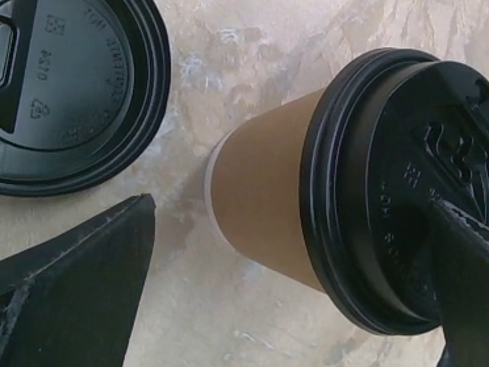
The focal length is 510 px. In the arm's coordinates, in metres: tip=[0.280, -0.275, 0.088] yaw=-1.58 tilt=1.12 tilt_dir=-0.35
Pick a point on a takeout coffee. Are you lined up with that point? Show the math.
Takeout coffee: pixel (268, 195)
Where the gripper would land, going straight down: (287, 211)
Gap right in the image ≈ 0.001 m
Gap up in the image ≈ 0.005 m
Image right, in the arm's axes = (cos(yaw), sin(yaw)) = (cos(-1.58), sin(-1.58)) = (-0.009, -1.000)
Image up, in the arm's axes = (-sin(yaw), cos(yaw)) = (1.000, -0.009)
Move = gap right · image right + gap up · image up = 0.001 · (-0.009, -1.000) + 0.005 · (1.000, -0.009) = (0.005, -0.001) m
Goal = tip + move = (0.280, -0.275) + (0.005, -0.001) = (0.285, -0.276) m
Distance to move = √(0.005² + (-0.001)²) = 0.005 m
Lined up (within 0.02 m)? 0.005 < 0.02, so yes
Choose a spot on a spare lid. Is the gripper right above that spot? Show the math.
Spare lid: pixel (19, 50)
Where the gripper would land, going straight down: (287, 211)
Gap right in the image ≈ -0.065 m
Gap up in the image ≈ 0.052 m
Image right, in the arm's axes = (cos(yaw), sin(yaw)) = (cos(-1.58), sin(-1.58)) = (-0.009, -1.000)
Image up, in the arm's axes = (-sin(yaw), cos(yaw)) = (1.000, -0.009)
Move = gap right · image right + gap up · image up = -0.065 · (-0.009, -1.000) + 0.052 · (1.000, -0.009) = (0.053, 0.065) m
Goal = tip + move = (0.280, -0.275) + (0.053, 0.065) = (0.333, -0.210) m
Distance to move = √(0.053² + 0.065²) = 0.084 m
Lined up (within 0.02 m)? 0.084 ≥ 0.02, so no
